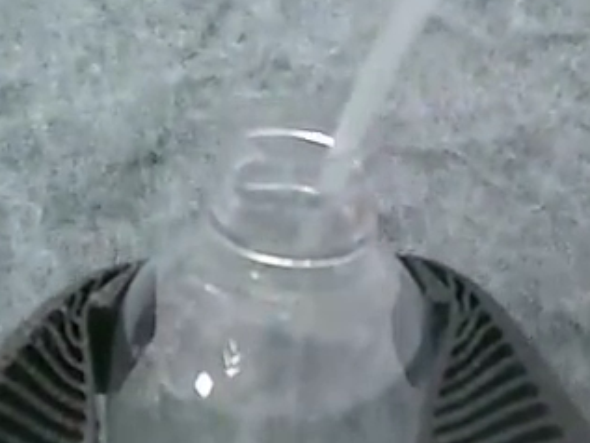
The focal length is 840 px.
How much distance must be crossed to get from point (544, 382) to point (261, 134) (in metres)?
0.154

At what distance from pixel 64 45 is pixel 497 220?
13.9 centimetres

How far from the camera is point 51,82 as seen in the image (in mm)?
244

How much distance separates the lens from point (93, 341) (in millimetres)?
115

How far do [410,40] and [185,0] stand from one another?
0.239ft

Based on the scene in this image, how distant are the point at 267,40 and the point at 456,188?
74 mm

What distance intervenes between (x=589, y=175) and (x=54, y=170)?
157mm

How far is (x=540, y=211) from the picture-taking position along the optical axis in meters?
0.247

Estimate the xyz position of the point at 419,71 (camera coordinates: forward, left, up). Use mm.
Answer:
(260, -39, 47)

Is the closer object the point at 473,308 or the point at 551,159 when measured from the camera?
the point at 473,308

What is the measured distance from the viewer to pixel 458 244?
0.240 m

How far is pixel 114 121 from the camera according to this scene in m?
0.241

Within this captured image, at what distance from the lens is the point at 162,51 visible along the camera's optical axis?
253mm

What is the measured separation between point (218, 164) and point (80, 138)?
0.130ft

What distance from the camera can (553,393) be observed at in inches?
3.96

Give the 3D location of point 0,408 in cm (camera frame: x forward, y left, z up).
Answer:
(9.7, 3.3, -2.1)

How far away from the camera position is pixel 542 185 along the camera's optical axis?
25.1cm

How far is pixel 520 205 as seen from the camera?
24.7 cm

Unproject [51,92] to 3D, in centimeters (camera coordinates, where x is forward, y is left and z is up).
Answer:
(24.3, 7.1, 3.8)

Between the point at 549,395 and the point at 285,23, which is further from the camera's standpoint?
the point at 285,23
